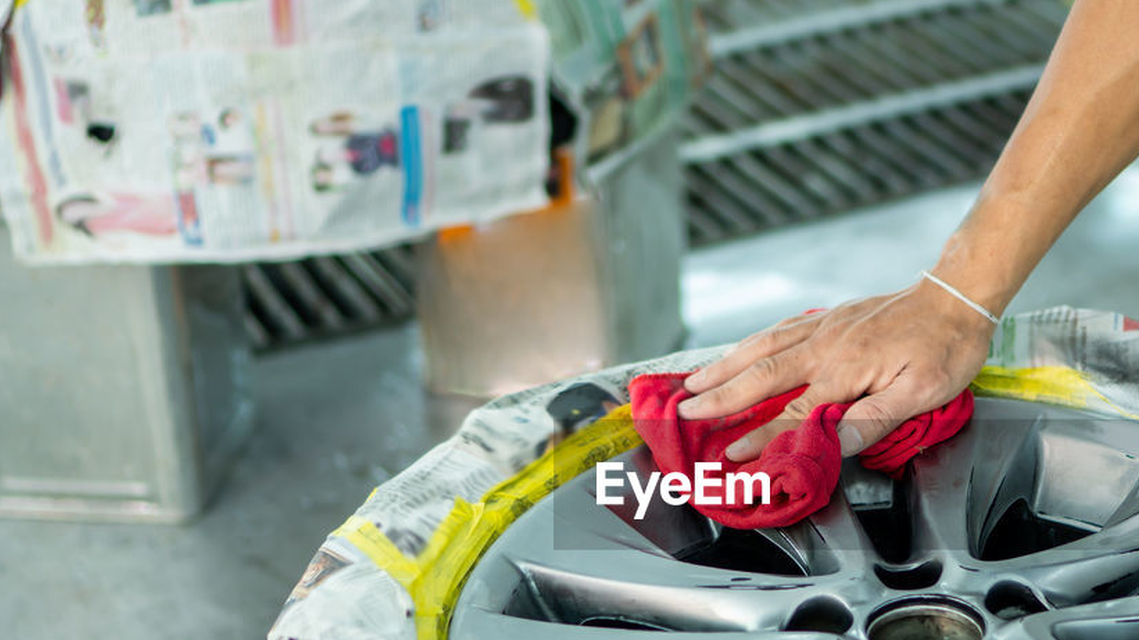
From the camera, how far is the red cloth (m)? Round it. 1.4 meters.
